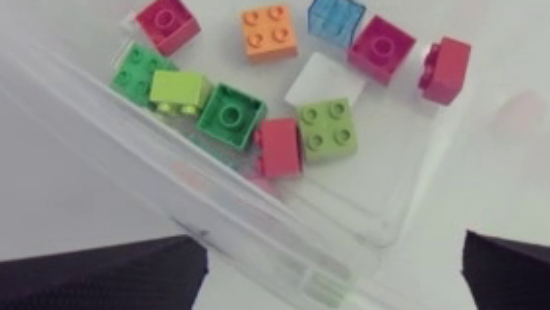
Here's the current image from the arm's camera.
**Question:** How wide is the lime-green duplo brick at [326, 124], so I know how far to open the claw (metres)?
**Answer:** Approx. 0.031 metres

